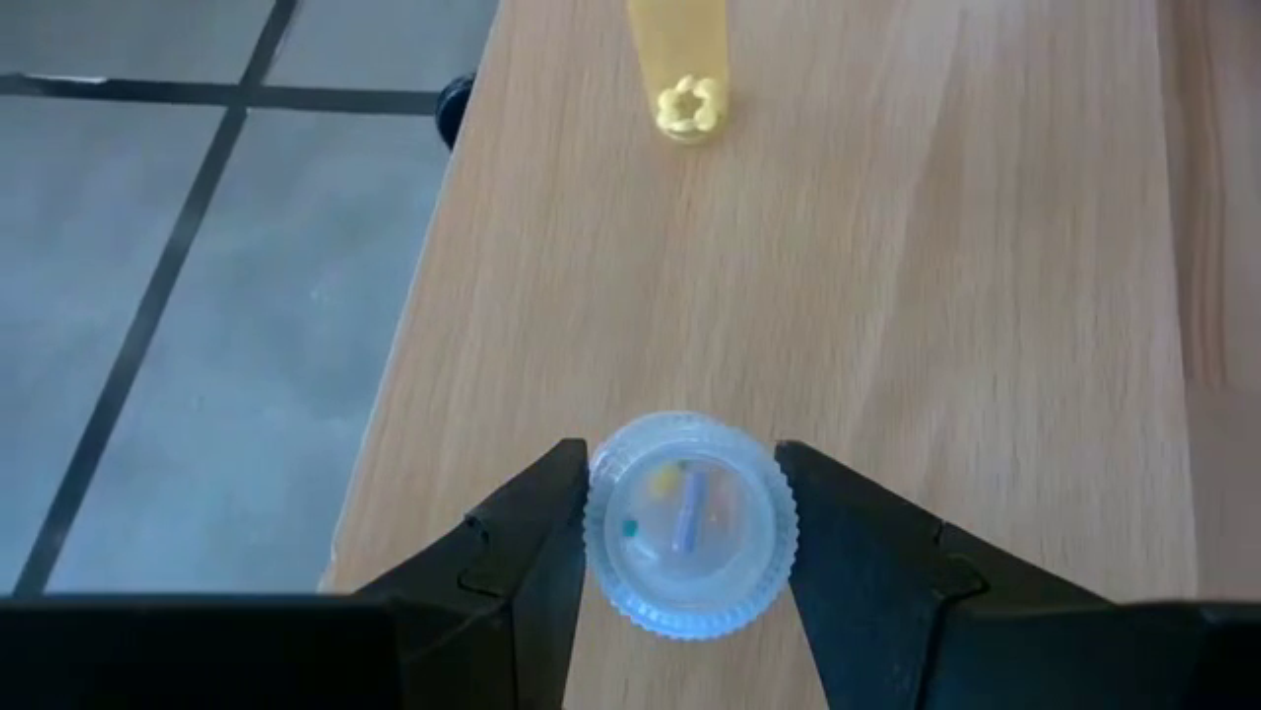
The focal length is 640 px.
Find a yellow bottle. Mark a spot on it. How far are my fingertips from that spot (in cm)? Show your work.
Where the fingertips would meet: pixel (693, 471), depth: about 11.0 cm
Yellow bottle: pixel (678, 71), depth: about 15.8 cm
Ahead = object depth - fingertip depth = 15.8 - 11.0 = 4.8 cm
Right of the fingertips: about 0.1 cm
Down from the fingertips: about -9.0 cm
Straight-line distance = sqrt(ahead^2 + right^2 + down^2) = sqrt(4.8^2 + 0.1^2 + (-9.0)^2) = 10.2 cm
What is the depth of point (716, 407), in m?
0.149
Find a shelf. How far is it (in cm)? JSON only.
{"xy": [946, 296], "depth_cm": 15.0}
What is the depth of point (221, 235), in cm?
150.3
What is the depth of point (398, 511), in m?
0.159
